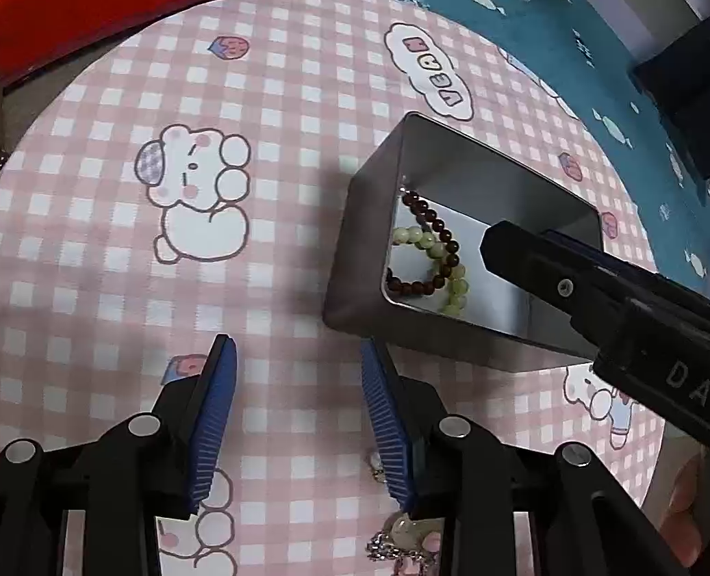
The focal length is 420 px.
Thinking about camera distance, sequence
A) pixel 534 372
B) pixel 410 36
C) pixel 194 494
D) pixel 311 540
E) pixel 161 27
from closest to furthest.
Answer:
pixel 194 494 → pixel 311 540 → pixel 161 27 → pixel 534 372 → pixel 410 36

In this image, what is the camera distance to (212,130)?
0.695 ft

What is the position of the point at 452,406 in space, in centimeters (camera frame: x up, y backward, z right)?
(-6.8, -23.3, 5.7)

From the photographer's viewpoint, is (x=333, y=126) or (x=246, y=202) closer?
(x=246, y=202)

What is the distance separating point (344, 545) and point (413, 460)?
0.15 metres

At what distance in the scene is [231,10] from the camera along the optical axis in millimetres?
233

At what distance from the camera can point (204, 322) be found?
0.624ft

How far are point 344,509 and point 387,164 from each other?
0.564 ft

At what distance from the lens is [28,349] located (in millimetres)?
152

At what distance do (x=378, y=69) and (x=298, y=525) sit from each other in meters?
0.29

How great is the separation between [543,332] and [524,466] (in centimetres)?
19.2

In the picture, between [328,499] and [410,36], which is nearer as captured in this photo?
[328,499]

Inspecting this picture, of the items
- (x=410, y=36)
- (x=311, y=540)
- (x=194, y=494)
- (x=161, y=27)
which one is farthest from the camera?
(x=410, y=36)

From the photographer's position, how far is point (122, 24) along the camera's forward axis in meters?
0.79

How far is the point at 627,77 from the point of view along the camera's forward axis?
111.5cm

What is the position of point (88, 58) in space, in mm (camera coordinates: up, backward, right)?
(594, -815, -688)

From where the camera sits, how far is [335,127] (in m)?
0.24

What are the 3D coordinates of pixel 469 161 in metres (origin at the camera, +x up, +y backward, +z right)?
(0.065, -0.210, 0.062)

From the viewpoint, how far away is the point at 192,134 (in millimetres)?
206

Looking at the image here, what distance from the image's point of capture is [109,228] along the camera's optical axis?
0.589 ft

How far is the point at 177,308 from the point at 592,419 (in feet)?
0.98

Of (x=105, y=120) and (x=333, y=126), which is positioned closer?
(x=105, y=120)

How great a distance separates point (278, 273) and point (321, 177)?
0.06 metres
